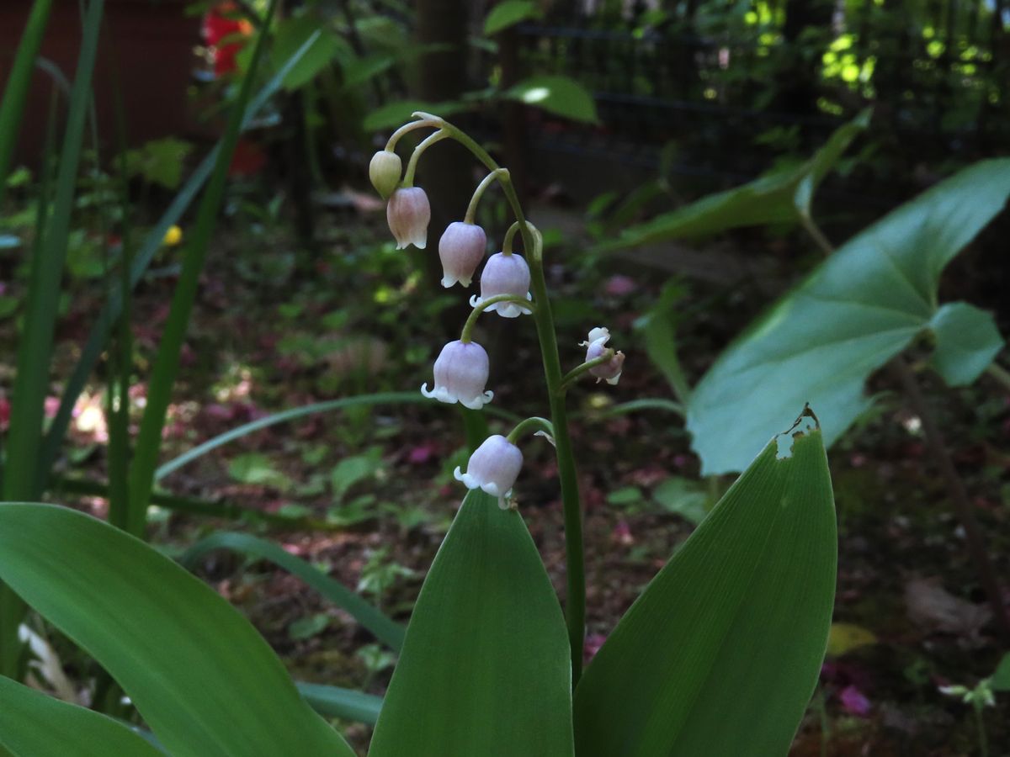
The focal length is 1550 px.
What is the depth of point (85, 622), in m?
0.23
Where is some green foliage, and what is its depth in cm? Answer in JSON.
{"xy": [747, 200], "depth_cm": 36.4}
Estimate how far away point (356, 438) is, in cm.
50.7
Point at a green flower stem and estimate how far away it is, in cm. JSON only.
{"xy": [555, 408], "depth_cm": 22.8}
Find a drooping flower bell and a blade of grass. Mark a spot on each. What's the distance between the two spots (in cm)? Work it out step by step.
Drooping flower bell: at (493, 468), depth ≈ 22.7 cm
Blade of grass: at (138, 269), depth ≈ 31.8 cm
Offset across the image ≈ 8.2 cm
Depth offset = 31.8 − 22.7 = 9.1 cm
Distance = √(offset across the image² + depth offset²) = √(8.2² + 9.1²) = 12.2 cm
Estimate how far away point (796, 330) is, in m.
0.34
